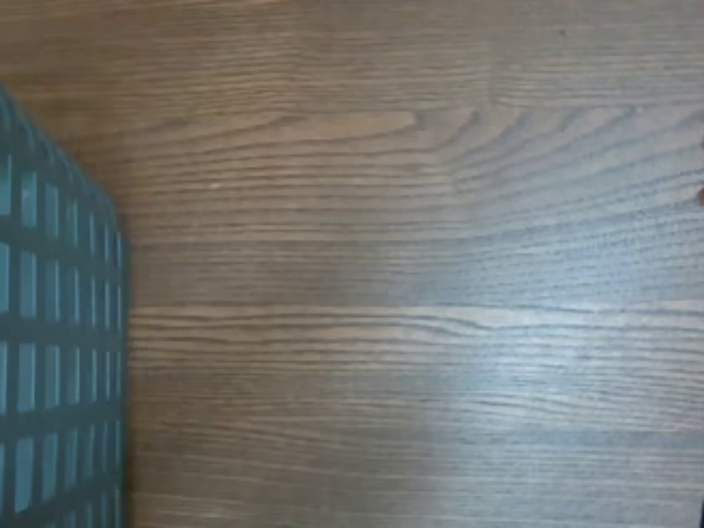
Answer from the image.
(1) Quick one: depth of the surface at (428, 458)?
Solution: 0.412 m
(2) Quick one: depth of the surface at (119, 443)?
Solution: 0.401 m
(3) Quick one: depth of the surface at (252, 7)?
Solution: 0.463 m
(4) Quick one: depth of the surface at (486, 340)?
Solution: 0.419 m
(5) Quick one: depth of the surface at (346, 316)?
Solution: 0.428 m
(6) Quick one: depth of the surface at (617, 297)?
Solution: 0.416 m
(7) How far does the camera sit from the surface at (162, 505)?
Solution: 0.421 m
